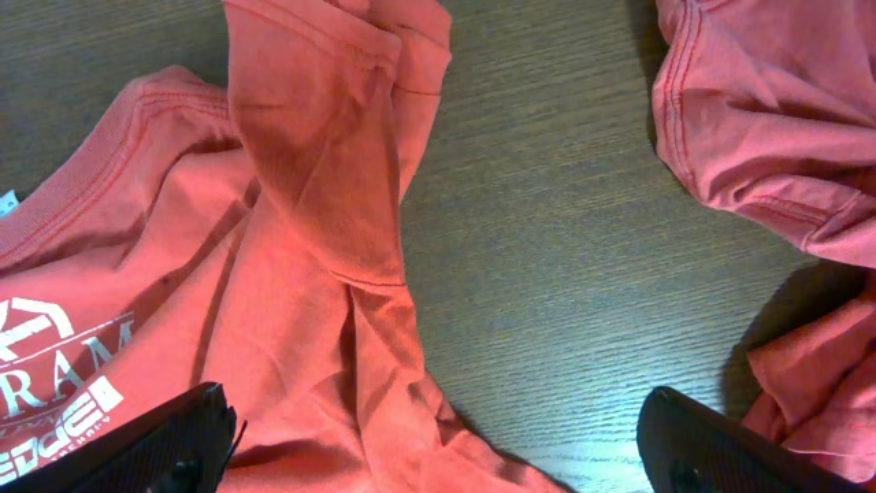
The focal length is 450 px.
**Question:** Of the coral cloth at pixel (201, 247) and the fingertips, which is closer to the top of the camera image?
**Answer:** The coral cloth at pixel (201, 247).

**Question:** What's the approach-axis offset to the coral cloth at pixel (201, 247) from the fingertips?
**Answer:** 5 inches.

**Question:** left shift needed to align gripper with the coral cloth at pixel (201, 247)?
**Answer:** Yep.

